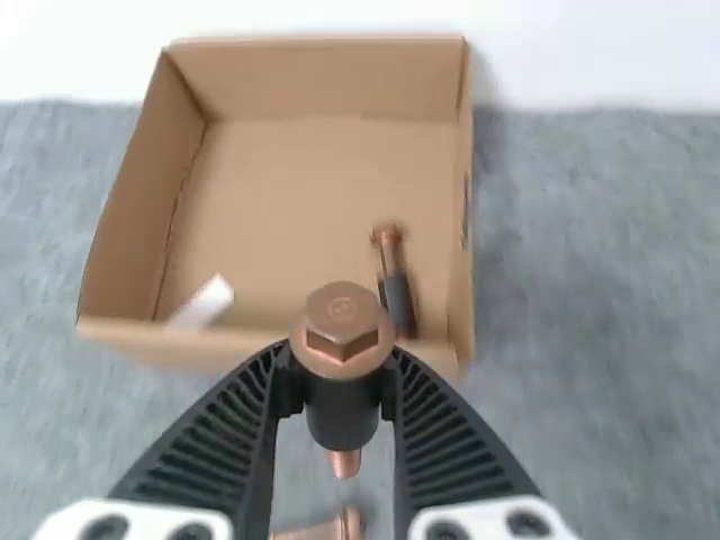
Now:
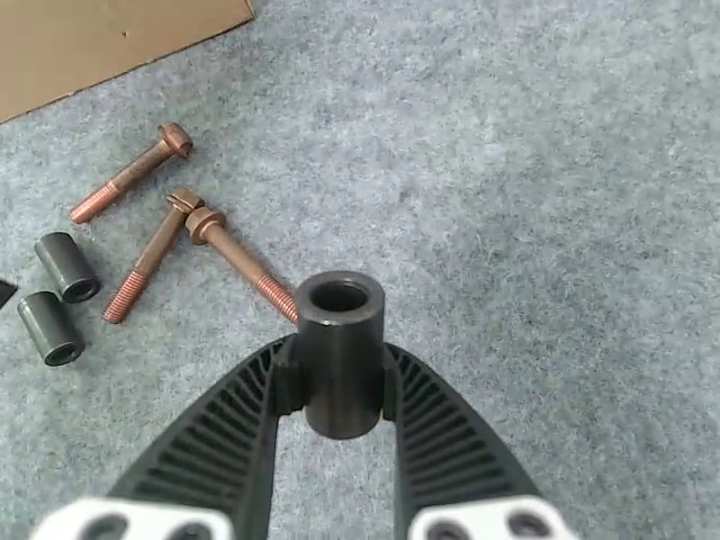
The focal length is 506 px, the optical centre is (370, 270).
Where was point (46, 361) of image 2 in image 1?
out of view
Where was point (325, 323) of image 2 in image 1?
moved
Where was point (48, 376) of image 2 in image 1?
out of view
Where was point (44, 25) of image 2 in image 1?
hidden
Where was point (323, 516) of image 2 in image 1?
out of view
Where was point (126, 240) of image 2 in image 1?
out of view
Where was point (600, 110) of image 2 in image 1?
out of view
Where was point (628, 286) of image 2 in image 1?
out of view
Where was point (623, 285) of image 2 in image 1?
out of view
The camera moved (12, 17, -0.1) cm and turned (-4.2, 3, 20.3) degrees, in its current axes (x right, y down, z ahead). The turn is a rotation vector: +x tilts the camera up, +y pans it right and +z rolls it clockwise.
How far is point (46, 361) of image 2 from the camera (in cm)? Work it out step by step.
In image 1: out of view, so can't triangulate
Depth ≈ 23.8 cm
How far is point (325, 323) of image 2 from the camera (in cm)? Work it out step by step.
In image 1: it moved, so can't triangulate
Depth ≈ 10.4 cm
